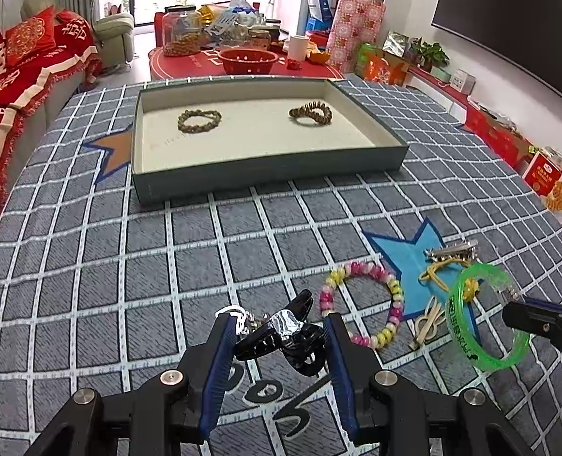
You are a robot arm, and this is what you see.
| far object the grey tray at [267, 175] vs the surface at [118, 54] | the surface at [118, 54] |
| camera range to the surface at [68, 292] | 18 centimeters |
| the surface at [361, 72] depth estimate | 237 centimeters |
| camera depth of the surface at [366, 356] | 8 centimeters |
